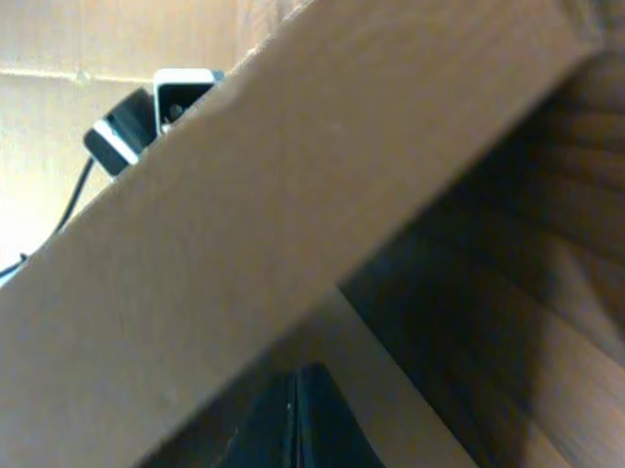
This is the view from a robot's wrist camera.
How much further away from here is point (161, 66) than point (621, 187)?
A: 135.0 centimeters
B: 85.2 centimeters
B
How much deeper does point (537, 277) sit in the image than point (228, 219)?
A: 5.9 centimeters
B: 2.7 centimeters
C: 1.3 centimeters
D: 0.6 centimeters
B
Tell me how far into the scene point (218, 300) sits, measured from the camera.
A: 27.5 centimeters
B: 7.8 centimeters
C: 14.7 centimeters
B
